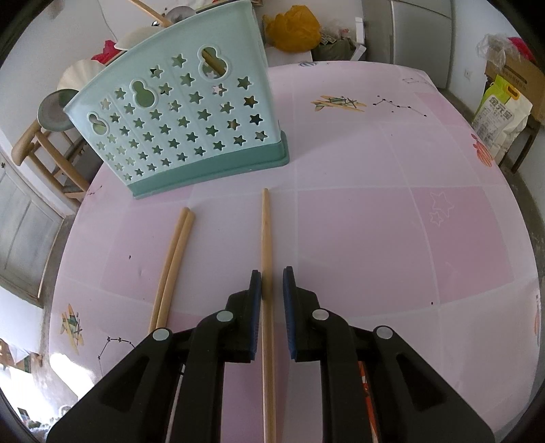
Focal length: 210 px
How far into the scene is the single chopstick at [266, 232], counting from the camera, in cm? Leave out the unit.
14.9
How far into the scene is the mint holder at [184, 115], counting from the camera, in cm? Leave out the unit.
13.6
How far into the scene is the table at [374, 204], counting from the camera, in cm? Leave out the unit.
14.3
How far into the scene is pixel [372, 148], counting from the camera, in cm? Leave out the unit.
17.3
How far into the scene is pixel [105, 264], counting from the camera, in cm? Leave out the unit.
17.3
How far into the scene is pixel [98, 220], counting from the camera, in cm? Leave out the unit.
21.5
